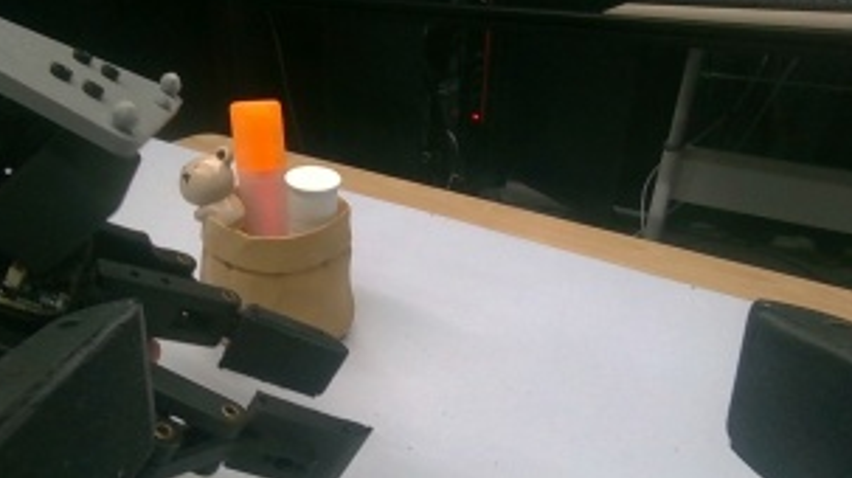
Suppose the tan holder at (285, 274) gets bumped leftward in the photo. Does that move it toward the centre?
No
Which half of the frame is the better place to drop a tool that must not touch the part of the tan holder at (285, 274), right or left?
Right
